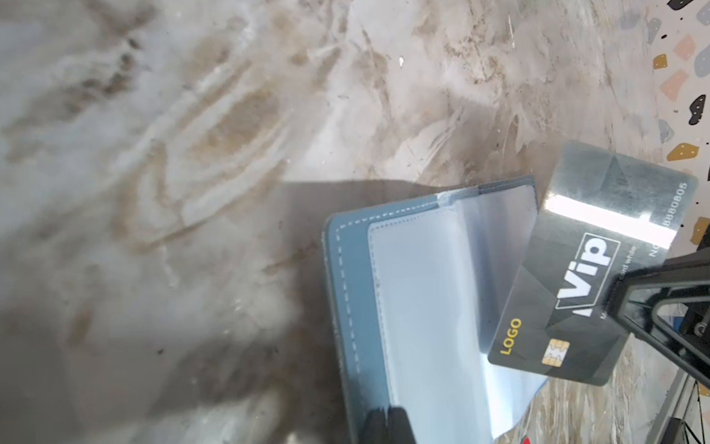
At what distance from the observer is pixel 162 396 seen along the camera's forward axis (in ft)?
0.274

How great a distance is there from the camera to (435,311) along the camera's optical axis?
0.130 metres

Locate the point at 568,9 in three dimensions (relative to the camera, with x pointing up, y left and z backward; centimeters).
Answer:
(16.0, -17.2, -28.5)

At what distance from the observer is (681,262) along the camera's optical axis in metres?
0.137

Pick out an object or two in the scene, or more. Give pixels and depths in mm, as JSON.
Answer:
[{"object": "black card", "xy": [574, 284], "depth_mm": 136}]

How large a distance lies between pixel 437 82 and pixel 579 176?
68 millimetres

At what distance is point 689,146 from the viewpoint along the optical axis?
554mm

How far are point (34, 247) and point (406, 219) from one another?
8.9cm

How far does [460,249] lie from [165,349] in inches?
4.12

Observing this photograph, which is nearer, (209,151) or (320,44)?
(209,151)

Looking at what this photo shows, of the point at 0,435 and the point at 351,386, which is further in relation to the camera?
the point at 351,386

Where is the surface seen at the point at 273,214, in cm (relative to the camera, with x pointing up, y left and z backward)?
(0.2, 2.1, -10.3)

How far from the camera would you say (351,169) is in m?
0.122

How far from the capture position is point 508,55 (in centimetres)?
20.5

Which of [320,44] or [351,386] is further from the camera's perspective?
[320,44]

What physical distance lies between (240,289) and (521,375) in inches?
5.70

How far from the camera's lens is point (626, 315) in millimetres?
135

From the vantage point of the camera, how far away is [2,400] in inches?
2.70
